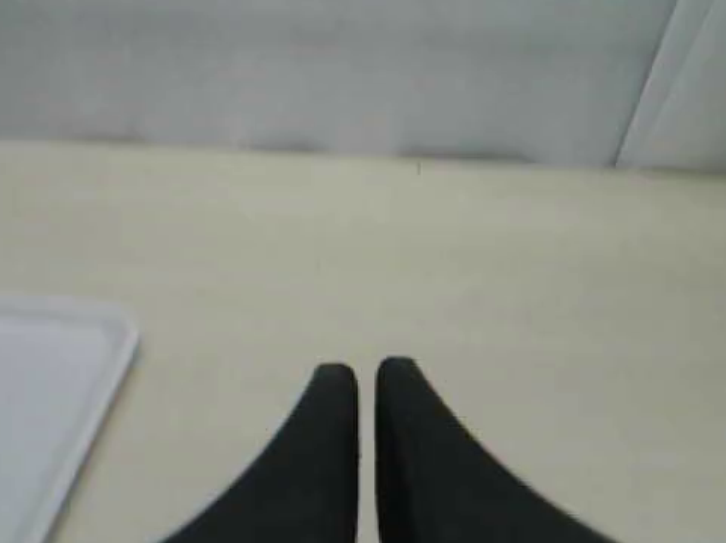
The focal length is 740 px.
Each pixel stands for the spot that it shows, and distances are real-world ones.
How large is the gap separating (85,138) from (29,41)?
102 mm

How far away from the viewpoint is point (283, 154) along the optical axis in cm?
72.9

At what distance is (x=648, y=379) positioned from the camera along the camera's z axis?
0.474 meters

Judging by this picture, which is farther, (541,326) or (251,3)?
(251,3)

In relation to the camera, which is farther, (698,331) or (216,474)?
(698,331)

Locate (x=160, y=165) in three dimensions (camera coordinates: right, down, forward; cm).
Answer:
(-18.8, -9.9, 68.1)

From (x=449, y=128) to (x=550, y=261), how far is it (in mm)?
215

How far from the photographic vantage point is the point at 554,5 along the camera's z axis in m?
0.687

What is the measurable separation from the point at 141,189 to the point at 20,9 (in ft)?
0.668

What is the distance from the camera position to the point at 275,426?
1.341ft

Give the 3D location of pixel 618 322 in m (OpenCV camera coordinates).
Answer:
(0.176, 0.035, 0.527)

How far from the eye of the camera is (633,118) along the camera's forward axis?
747 millimetres

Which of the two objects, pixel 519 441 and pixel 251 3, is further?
pixel 251 3

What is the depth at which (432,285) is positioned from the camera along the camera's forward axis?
54.3 cm

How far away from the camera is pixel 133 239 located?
1.848ft

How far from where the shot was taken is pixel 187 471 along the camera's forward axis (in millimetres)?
376

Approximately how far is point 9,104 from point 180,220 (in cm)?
25.4

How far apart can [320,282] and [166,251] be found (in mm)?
120

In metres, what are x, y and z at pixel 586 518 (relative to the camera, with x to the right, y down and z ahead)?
(0.109, 0.120, 0.376)

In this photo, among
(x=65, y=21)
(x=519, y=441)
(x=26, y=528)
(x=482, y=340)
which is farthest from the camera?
(x=65, y=21)

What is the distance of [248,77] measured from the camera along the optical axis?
2.315 feet

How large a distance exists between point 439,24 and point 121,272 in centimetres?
37.4

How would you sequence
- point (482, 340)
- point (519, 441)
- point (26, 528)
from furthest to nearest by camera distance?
point (482, 340)
point (519, 441)
point (26, 528)
